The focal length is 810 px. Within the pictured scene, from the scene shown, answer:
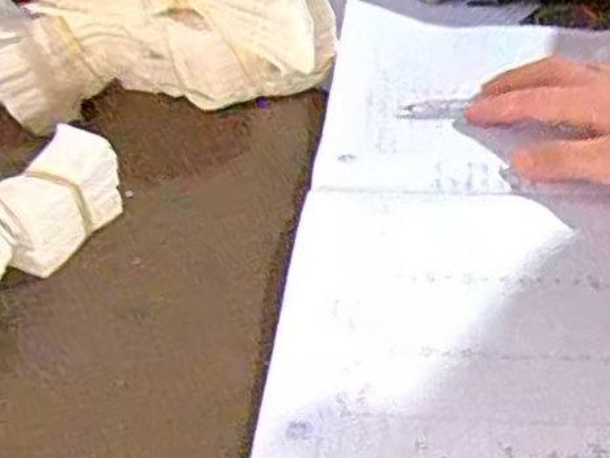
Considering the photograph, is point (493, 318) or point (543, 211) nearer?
point (493, 318)

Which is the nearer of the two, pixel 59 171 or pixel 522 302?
pixel 522 302

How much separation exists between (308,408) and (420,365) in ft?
0.156

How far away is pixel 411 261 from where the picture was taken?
360mm

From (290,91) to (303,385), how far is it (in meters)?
0.226

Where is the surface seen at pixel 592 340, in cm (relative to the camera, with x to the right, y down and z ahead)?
(11.9, 4.6, 32.1)

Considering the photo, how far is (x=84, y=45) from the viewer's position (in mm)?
487

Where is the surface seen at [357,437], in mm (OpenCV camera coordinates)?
(20, 79, 299)

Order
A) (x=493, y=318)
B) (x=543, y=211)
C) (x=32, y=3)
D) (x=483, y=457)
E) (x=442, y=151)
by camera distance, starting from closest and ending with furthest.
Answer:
(x=483, y=457), (x=493, y=318), (x=543, y=211), (x=442, y=151), (x=32, y=3)

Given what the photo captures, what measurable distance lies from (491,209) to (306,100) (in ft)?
0.512

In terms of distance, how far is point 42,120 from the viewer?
48.5 cm

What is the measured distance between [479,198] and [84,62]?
0.801 feet

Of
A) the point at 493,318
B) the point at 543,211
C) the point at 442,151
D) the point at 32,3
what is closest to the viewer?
the point at 493,318

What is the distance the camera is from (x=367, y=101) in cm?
45.8

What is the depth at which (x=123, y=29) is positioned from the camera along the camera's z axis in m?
0.479

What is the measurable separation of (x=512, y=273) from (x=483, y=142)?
0.311ft

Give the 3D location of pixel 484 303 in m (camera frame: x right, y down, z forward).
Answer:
(0.076, 0.032, 0.336)

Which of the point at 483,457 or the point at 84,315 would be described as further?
the point at 84,315

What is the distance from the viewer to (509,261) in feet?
1.153

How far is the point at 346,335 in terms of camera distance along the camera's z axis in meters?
0.332

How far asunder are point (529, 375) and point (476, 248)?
7.2 cm

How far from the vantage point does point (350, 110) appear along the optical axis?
454 millimetres

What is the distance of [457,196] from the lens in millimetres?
396
